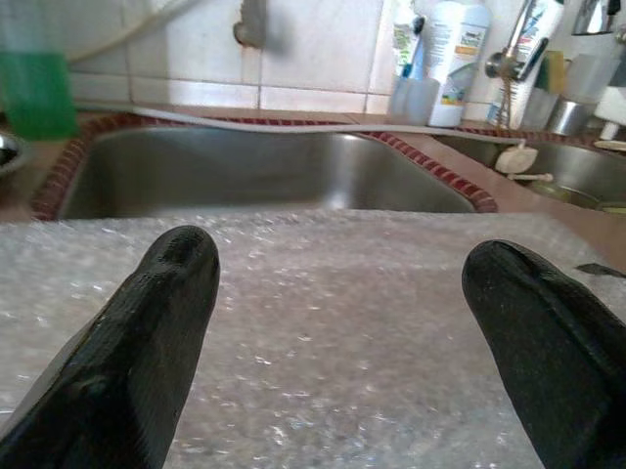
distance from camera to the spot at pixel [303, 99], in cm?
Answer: 66.3 cm
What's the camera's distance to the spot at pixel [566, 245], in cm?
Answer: 30.1 cm
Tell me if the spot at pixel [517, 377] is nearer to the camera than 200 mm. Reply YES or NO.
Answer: YES
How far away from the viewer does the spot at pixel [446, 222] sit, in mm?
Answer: 303 mm
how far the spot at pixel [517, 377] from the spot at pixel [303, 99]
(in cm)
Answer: 63.9 cm
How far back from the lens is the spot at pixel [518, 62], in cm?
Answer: 69.9 cm
